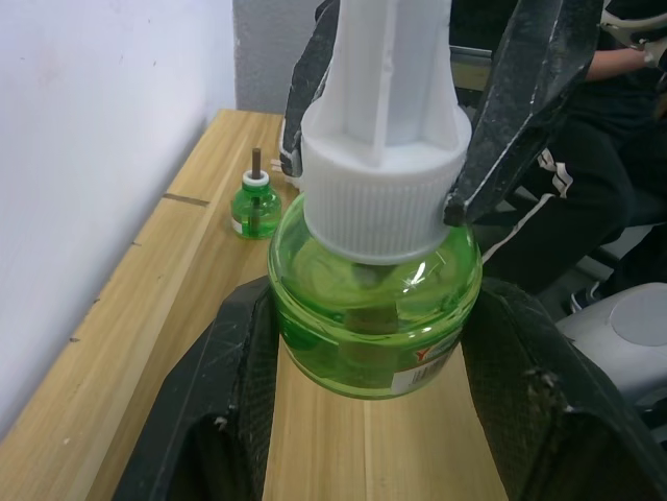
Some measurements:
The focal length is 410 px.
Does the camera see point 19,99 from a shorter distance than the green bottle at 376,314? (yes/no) No
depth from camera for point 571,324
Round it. 0.38 m
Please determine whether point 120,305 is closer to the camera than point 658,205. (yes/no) Yes
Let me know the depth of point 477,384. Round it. 0.08 m
